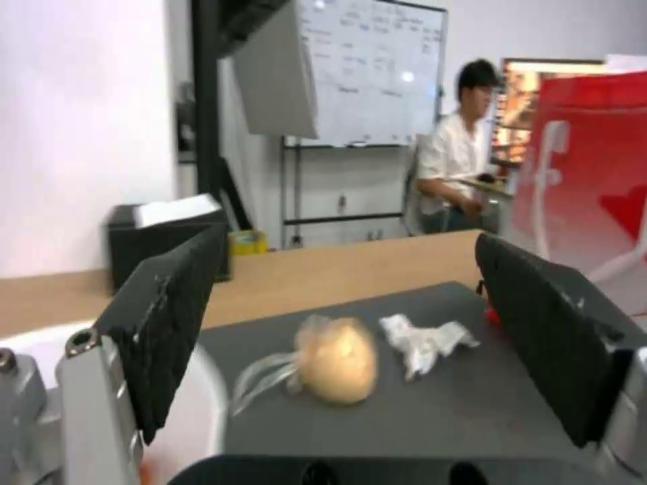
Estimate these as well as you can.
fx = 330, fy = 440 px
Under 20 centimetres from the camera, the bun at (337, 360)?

no

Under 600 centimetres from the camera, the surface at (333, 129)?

yes

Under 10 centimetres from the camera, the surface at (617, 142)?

no

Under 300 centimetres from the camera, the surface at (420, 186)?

yes

